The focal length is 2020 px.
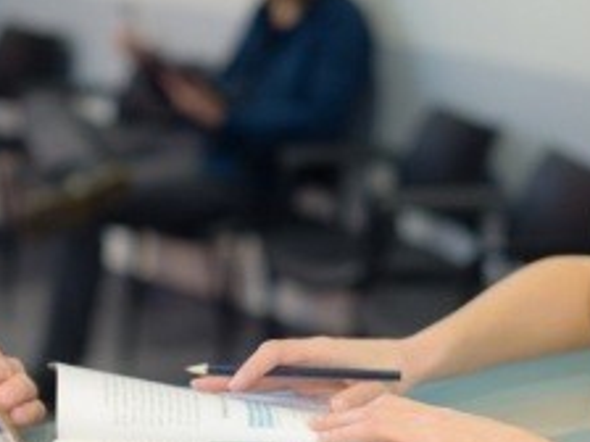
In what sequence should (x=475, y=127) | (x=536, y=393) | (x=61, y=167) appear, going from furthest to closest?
(x=61, y=167) → (x=475, y=127) → (x=536, y=393)

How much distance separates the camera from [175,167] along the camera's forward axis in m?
6.32

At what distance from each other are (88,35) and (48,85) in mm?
257

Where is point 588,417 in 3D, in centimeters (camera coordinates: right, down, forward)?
(29, 20, 203)

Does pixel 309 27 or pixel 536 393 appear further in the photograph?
pixel 309 27

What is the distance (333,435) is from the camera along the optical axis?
175cm

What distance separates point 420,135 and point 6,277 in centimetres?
188

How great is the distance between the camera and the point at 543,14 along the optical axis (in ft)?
18.4

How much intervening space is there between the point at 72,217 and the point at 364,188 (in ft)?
3.45

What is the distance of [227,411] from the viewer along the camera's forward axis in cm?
183

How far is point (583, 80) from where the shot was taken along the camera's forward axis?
5.48 metres

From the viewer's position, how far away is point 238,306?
6.64 meters

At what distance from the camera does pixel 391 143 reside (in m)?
6.05

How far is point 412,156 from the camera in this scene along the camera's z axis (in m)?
5.81

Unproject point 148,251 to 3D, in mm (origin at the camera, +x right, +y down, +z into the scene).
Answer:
(-504, 105, 6966)

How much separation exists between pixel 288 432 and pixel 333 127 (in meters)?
4.13

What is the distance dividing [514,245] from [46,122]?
85.2 inches

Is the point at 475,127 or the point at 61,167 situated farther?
the point at 61,167

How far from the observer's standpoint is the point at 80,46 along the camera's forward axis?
7432mm

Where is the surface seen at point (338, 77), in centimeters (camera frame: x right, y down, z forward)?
(13, -42, 589)

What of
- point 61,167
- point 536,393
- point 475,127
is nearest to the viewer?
point 536,393

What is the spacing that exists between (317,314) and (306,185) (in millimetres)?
498

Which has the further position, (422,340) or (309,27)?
(309,27)
